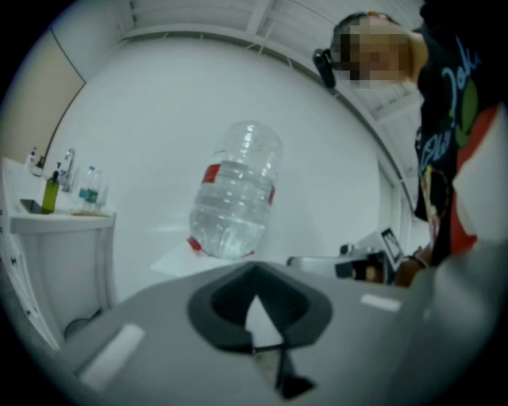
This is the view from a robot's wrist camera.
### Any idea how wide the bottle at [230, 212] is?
8.3 inches

